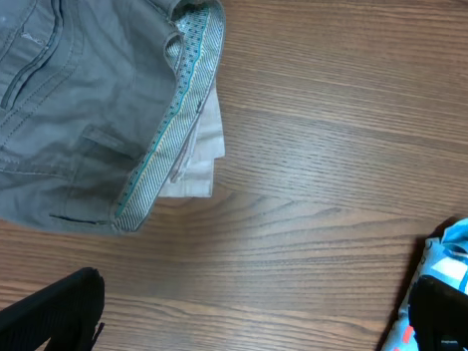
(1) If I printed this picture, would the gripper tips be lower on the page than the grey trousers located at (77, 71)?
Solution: Yes.
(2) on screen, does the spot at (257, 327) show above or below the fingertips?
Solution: The spot at (257, 327) appears below the fingertips in the frame.
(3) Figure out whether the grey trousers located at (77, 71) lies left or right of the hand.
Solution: I'm going with left.
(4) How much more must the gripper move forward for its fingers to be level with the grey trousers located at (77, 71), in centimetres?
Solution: Around 20.5 centimetres to go.
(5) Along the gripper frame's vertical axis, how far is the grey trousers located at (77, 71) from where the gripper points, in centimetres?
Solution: The gripper should go 3.0 centimetres up.
